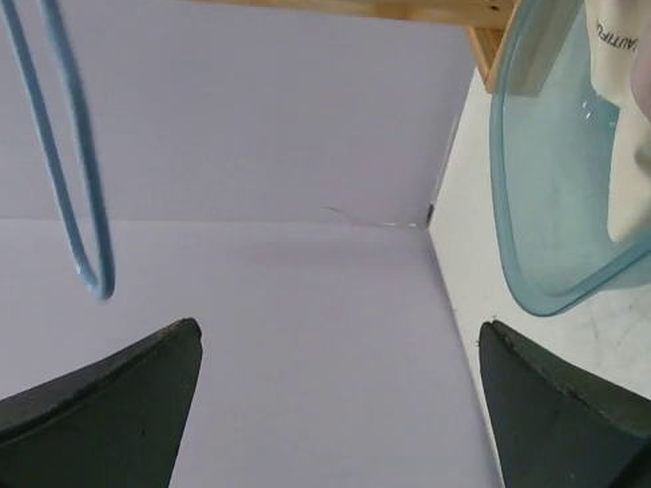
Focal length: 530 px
[request] Distance from camera: which is greater, the spot at [592, 39] or the spot at [174, 36]?
[reply] The spot at [174, 36].
[request] Distance from camera: which is greater, the spot at [114, 4] or the spot at [630, 20]?
[reply] The spot at [114, 4].
[request] Distance from camera: which is greater, the spot at [530, 332] or the spot at [546, 420]?
[reply] The spot at [530, 332].
[request] Estimate the camera's range to the spot at [71, 6]. [mm]
[reply] 650 millimetres.
